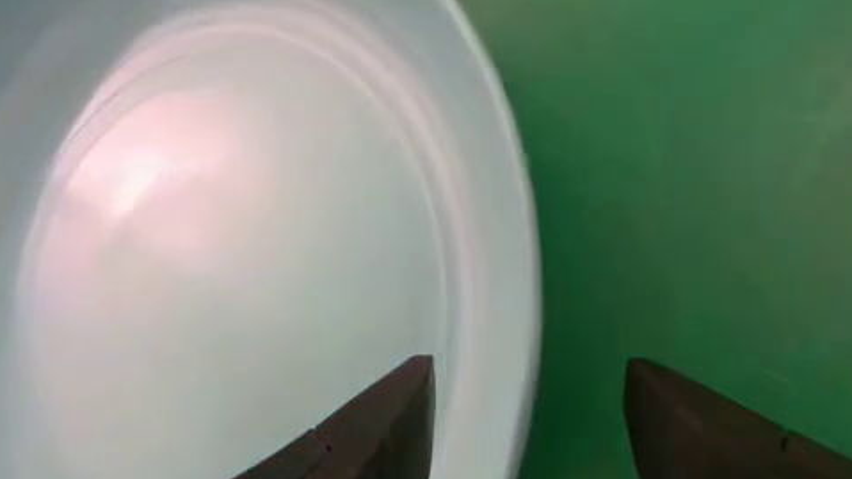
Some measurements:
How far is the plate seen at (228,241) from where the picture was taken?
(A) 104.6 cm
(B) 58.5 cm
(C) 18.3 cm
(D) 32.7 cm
C
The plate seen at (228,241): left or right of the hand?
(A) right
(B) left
B
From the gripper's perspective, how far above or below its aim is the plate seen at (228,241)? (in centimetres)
0.4 cm up.
